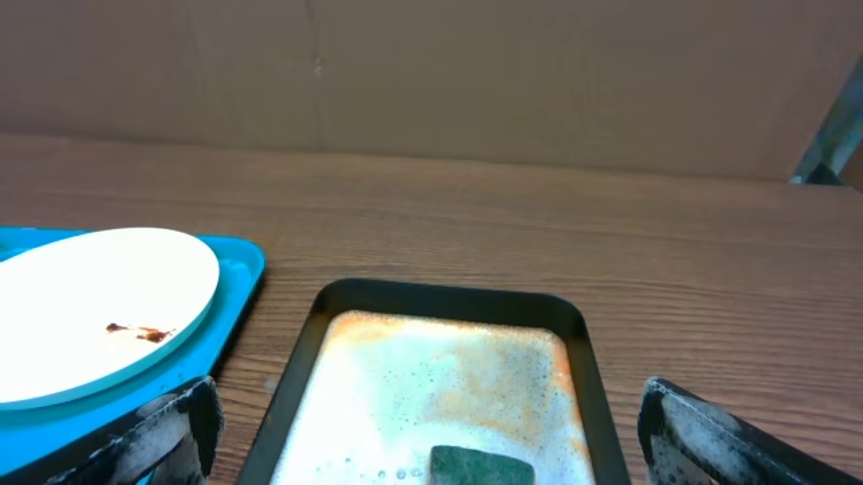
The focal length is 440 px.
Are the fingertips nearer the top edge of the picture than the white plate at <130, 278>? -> no
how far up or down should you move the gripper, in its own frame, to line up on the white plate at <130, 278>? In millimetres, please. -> down 113
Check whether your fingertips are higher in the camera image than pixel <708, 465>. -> yes
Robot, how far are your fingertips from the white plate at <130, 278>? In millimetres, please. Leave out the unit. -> 377
